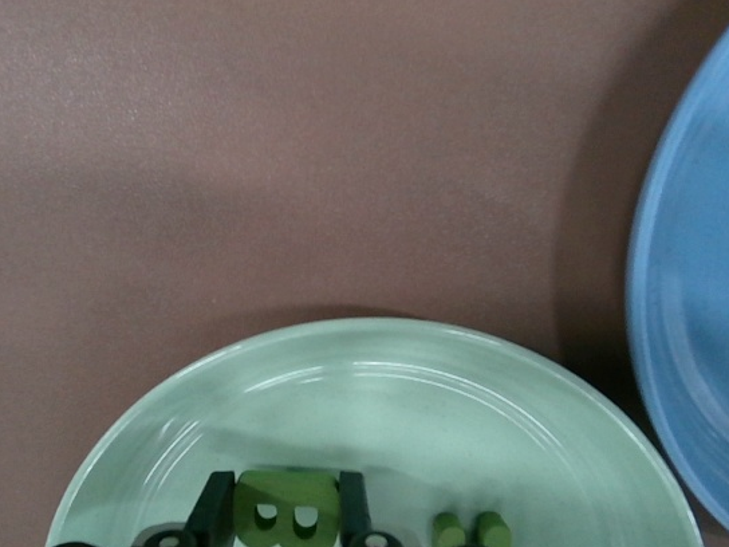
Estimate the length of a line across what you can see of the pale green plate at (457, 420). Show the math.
Actual size ~ 15.7 cm
Opposite edges: (124, 416), (687, 508)
Apparent size = sqrt((687 - 124)**2 + (508 - 416)**2) = 570 px
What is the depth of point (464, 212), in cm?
15.6
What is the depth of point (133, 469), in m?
0.156
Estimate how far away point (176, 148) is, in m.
0.155
